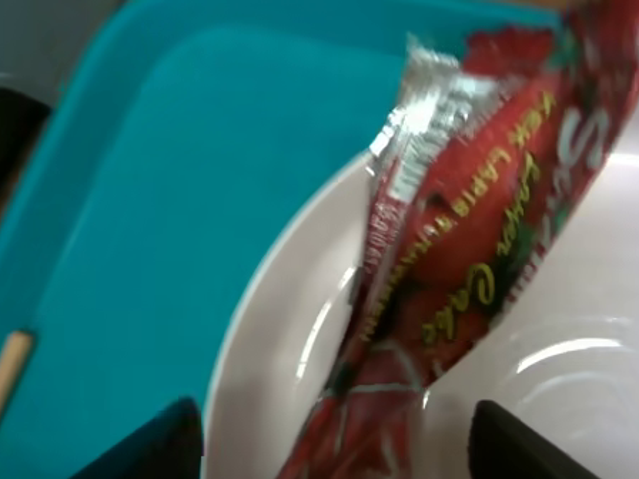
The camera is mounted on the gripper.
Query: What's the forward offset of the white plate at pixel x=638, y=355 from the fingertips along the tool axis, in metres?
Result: About 0.019 metres.
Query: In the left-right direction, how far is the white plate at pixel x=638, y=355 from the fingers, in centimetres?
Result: Right by 7.3 centimetres.
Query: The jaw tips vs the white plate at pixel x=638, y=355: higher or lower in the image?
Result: Lower.
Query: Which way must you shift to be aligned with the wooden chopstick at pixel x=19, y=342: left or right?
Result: Left.
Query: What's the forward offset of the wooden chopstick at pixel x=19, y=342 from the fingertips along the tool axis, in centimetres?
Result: About 5.5 centimetres.
